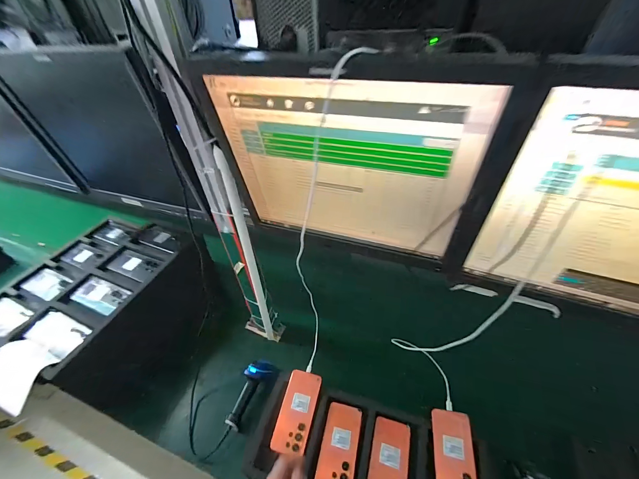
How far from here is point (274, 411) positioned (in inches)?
26.07

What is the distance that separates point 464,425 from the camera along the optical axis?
1.970 feet

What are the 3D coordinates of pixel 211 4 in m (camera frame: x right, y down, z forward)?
(-0.245, -0.534, 0.633)

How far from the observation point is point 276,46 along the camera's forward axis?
0.39m

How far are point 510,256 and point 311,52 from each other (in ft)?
1.29

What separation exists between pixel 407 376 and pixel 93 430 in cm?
158.5

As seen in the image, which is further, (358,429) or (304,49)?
(358,429)

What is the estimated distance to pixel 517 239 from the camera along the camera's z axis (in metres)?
0.36

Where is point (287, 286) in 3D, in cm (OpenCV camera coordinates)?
(-10.0, 15.1, 88.5)

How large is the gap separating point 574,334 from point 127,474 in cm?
169.5

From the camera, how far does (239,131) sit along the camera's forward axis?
397 millimetres

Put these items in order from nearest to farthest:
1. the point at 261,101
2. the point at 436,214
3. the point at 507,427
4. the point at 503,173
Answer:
the point at 503,173 < the point at 261,101 < the point at 436,214 < the point at 507,427

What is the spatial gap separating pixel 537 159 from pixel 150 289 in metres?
0.88

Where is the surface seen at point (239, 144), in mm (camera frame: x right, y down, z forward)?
(-120, -143, 417)

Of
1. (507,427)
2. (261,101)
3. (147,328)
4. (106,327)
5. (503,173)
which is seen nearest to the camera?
(503,173)

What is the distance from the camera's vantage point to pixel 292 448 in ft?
1.99

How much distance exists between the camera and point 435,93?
0.28m

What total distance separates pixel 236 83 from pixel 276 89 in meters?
0.06

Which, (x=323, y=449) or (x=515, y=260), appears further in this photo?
(x=323, y=449)

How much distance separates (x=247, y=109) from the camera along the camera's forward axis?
0.36m

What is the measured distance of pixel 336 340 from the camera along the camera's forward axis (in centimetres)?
73.1

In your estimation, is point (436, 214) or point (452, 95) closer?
point (452, 95)

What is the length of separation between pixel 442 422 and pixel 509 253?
0.45m
